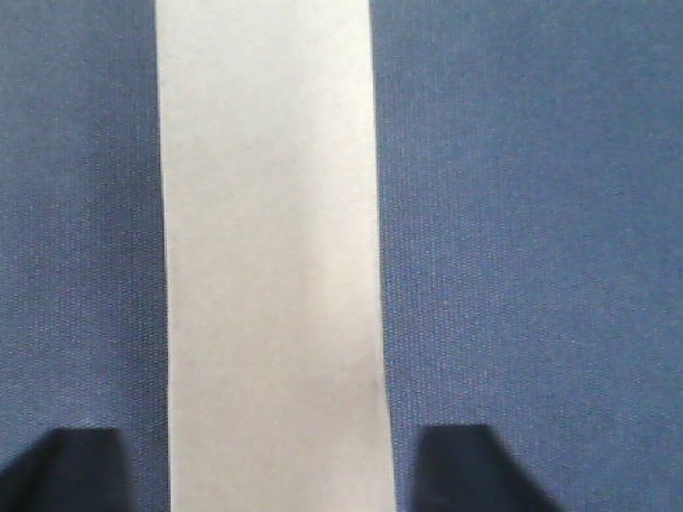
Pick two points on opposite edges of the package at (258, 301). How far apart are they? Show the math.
Real size: about 4.2 cm
Edges: (166, 305), (380, 298)
Apparent size = sqrt((380 - 166)^2 + (305 - 298)^2) = 214 px
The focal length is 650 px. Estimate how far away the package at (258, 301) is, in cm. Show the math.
Depth = focal length * real size / apparent size = 650 * 4.2 / 214 = 12.8 cm
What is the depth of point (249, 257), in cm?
13.1
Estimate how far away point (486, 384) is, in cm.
29.9
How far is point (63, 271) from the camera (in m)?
0.303
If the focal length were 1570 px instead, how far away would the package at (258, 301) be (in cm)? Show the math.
Depth = focal length * real size / apparent size = 1570 * 4.2 / 214 = 30.8 cm
